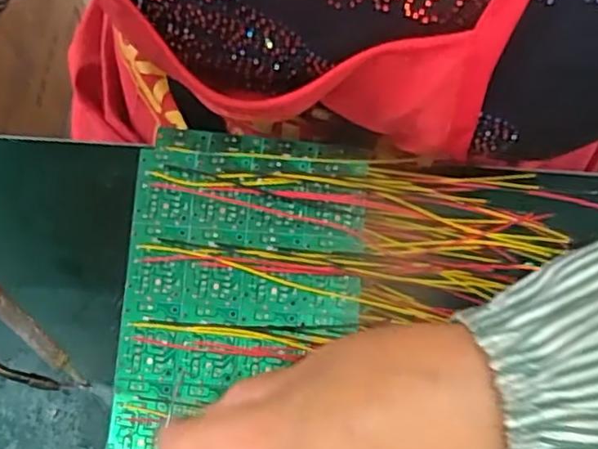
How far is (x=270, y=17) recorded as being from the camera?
0.830 feet

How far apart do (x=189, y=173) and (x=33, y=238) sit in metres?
0.11

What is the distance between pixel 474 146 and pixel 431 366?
0.12m

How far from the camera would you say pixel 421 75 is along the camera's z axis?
0.24 m

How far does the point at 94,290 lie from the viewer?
1.069 feet

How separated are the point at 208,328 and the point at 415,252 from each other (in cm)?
9.9

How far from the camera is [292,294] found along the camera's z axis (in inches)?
10.80

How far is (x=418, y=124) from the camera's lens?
0.848 feet

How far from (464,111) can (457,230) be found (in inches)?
2.85

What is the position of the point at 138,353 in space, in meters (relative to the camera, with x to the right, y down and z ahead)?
(-0.070, 0.057, 0.260)

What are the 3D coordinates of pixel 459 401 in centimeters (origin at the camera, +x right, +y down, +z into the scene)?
(4.3, 5.0, 17.1)

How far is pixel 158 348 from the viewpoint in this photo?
261mm

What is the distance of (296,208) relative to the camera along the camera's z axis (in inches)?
11.30

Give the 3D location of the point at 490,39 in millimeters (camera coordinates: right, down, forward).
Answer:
(59, -55, 220)

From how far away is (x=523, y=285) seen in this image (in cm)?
19.2

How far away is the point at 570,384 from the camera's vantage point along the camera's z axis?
0.17 metres
